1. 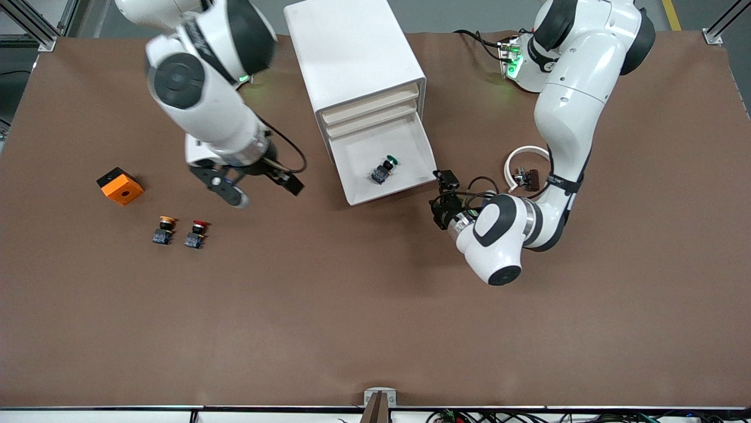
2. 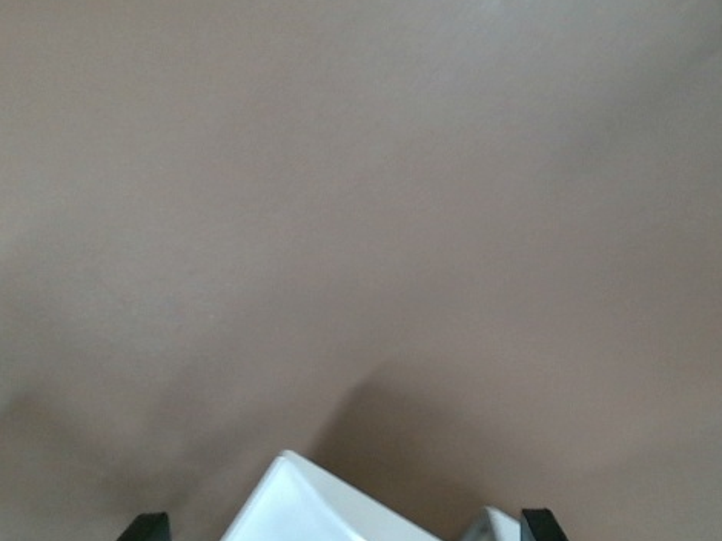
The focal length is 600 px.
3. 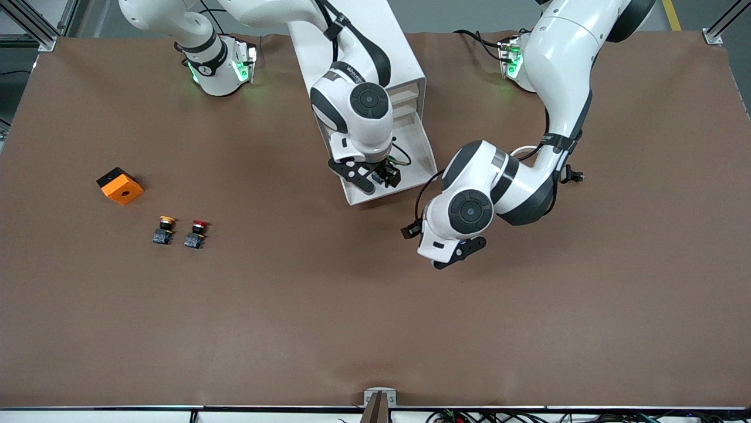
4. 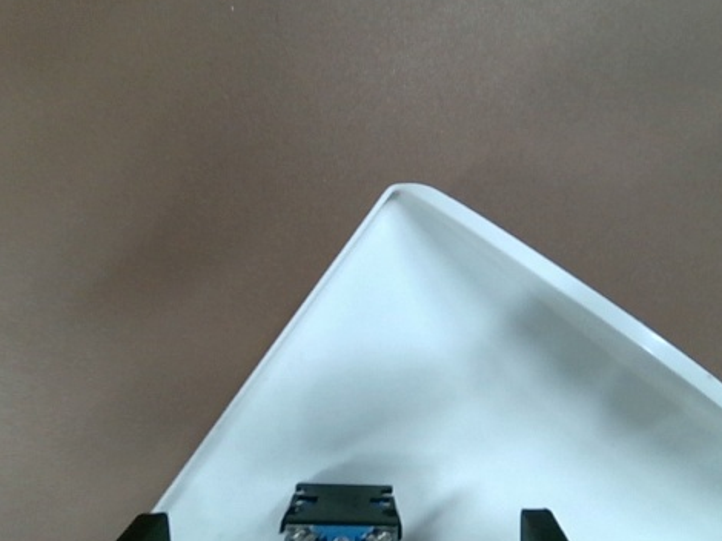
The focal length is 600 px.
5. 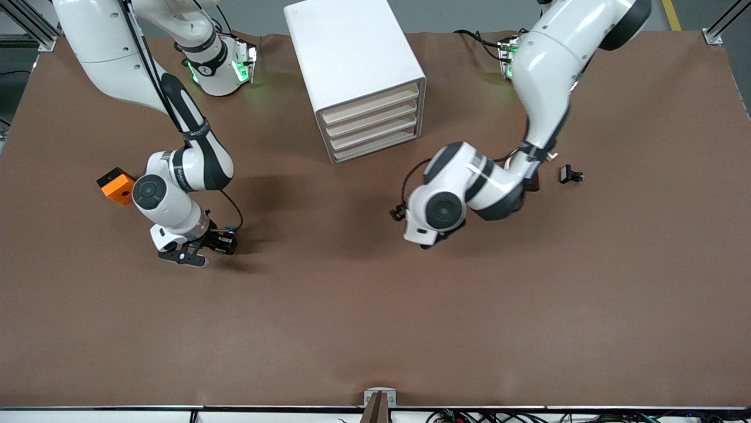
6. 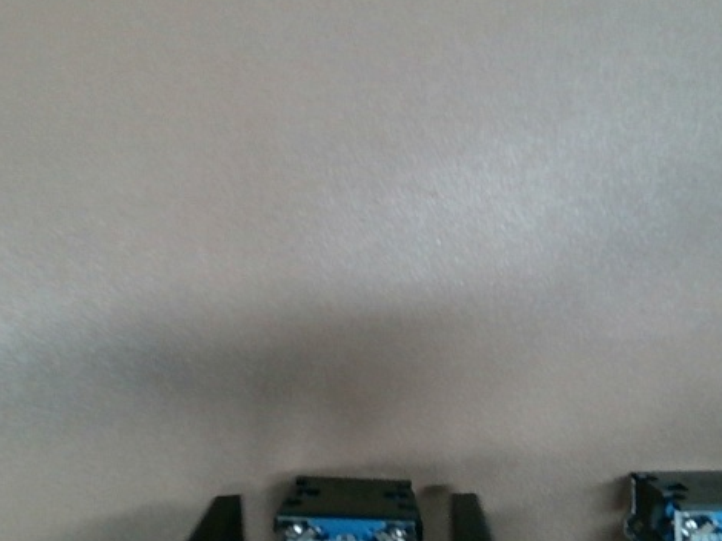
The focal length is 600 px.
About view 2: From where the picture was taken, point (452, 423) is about 47.0 cm away.
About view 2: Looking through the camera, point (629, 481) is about 47.0 cm away.
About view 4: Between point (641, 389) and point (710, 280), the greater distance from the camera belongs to point (710, 280).
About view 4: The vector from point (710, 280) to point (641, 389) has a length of 9.7 cm.
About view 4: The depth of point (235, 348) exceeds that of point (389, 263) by 7.5 cm.
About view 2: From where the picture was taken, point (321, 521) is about 40.9 cm away.
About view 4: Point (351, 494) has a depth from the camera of 19.0 cm.
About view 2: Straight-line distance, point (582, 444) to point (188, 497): 32.8 cm.
